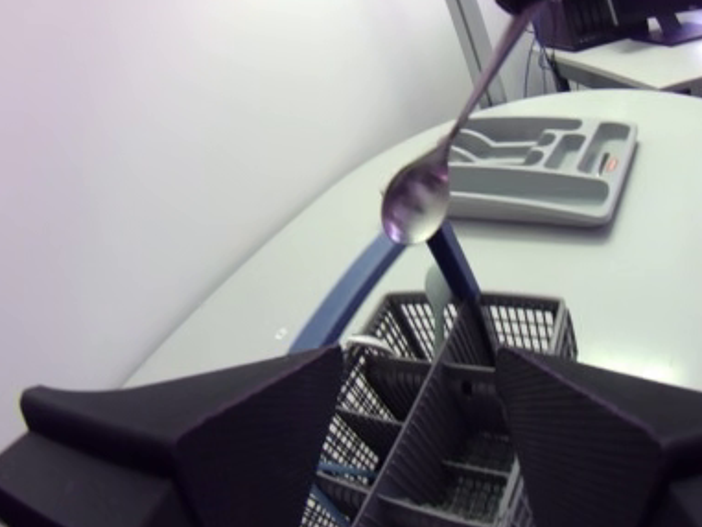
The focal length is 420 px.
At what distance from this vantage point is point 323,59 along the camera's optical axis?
0.889 m

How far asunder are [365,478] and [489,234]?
380mm

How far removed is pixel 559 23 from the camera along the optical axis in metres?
1.065

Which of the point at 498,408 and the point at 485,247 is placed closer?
the point at 498,408

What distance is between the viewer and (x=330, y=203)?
0.864 meters

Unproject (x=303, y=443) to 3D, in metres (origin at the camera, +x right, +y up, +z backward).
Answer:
(-0.011, -0.037, -0.081)

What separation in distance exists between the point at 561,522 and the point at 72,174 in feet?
2.500

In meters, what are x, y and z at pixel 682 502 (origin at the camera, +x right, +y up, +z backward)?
(0.034, -0.026, -0.028)

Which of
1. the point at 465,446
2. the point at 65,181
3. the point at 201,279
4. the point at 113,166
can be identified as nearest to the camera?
the point at 465,446

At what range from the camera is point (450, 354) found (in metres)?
0.274

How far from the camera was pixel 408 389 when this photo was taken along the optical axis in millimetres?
304

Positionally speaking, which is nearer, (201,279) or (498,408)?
(498,408)

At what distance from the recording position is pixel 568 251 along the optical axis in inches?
17.66

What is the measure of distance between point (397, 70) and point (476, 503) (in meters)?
1.052

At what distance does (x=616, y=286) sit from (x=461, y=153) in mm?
393

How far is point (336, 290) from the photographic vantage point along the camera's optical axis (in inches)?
7.80

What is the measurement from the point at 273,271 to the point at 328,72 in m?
0.494

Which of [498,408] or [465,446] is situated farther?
[465,446]

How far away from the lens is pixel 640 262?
0.379m

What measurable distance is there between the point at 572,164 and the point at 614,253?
17.2 cm

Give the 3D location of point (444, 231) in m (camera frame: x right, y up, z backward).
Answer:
(0.058, 0.020, -0.254)

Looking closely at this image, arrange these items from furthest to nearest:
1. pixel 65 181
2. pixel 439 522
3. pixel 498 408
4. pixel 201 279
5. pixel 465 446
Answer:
pixel 201 279 > pixel 65 181 > pixel 465 446 > pixel 498 408 > pixel 439 522

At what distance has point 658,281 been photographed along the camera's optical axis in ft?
1.141
